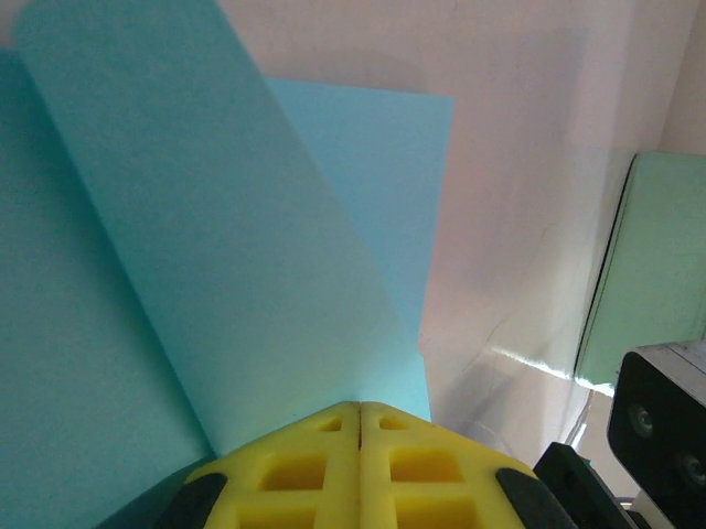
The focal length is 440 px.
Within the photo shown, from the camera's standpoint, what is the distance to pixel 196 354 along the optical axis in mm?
63

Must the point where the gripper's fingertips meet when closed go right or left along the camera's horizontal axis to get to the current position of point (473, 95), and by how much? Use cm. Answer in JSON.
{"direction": "right", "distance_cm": 2.9}

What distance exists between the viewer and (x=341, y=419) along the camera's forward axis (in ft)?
0.269

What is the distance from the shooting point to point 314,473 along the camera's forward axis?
0.240 feet

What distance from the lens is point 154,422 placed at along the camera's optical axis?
0.199ft

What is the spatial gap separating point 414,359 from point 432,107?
2.55 inches

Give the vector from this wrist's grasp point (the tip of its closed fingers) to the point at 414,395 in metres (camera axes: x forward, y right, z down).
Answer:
(0.030, 0.016, 0.003)

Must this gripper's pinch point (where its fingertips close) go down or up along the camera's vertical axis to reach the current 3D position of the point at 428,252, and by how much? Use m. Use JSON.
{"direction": "up", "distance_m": 0.038}

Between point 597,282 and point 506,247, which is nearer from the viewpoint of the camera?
point 506,247

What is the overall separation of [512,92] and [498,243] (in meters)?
0.050

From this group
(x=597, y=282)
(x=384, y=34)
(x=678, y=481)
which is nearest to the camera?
(x=384, y=34)

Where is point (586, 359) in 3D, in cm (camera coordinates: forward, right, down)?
(38.8, 20.9, 8.7)

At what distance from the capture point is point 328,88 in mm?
71

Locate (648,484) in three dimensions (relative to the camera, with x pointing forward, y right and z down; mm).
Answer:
(130, 89, 67)

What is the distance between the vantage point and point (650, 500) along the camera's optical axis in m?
0.142

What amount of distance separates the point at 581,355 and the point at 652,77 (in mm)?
240

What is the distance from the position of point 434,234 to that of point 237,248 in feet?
0.202

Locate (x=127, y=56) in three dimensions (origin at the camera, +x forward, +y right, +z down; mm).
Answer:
(46, -24, -22)

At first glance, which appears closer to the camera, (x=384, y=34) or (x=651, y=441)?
(x=384, y=34)

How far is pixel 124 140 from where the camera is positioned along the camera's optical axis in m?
0.048

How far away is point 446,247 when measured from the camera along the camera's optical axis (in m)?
0.121

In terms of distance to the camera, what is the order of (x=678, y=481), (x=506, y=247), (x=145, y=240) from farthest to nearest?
(x=506, y=247), (x=678, y=481), (x=145, y=240)

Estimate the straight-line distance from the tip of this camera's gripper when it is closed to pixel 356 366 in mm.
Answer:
12

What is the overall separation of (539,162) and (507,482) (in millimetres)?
138

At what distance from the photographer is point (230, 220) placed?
6.2 cm

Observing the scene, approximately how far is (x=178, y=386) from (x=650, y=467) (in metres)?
0.139

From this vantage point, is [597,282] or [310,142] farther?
[597,282]
